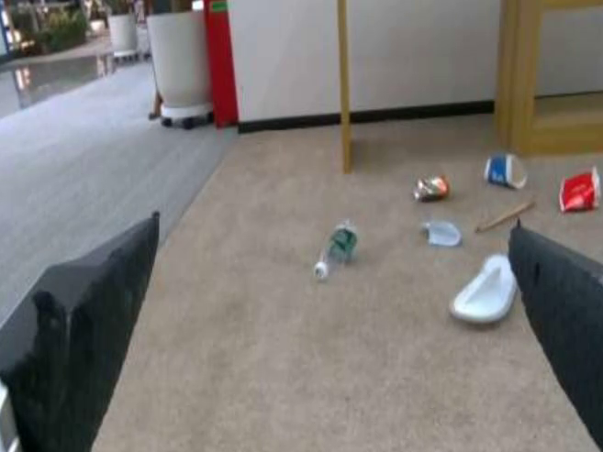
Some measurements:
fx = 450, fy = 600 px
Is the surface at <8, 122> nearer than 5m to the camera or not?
Yes
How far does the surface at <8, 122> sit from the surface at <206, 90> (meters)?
1.84
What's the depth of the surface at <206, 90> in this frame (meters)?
2.45
